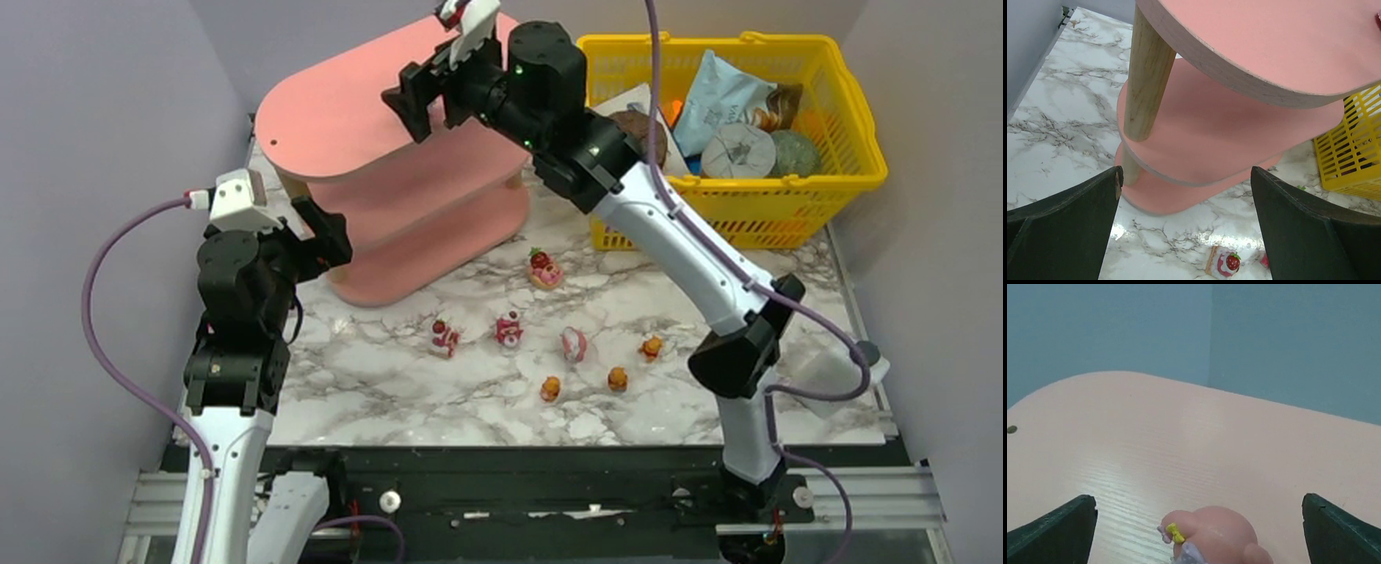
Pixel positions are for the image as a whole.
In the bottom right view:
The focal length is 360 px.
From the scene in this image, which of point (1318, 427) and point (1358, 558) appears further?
point (1318, 427)

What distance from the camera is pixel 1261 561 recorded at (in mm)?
155

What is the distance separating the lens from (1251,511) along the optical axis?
22.9 cm

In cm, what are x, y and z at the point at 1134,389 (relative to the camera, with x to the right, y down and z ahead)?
(-4.9, -2.8, 31.0)

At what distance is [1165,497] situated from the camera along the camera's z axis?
237 mm

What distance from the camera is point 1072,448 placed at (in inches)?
10.48

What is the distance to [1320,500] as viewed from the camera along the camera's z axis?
127 millimetres

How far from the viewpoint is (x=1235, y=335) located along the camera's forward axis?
69.1 cm

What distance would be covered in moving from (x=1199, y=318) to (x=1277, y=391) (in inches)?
8.07

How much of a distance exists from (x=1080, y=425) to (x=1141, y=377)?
69 millimetres

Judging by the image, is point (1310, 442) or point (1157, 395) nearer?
point (1310, 442)

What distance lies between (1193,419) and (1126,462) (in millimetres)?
64

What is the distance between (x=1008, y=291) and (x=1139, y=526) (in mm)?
393

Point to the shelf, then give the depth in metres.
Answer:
(1099, 444), 0.268 metres

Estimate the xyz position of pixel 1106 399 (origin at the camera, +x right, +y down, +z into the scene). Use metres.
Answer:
(-0.071, -0.020, 0.302)

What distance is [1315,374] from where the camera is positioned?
57.4 centimetres

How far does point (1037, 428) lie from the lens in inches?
11.01

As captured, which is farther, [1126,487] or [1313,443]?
[1313,443]
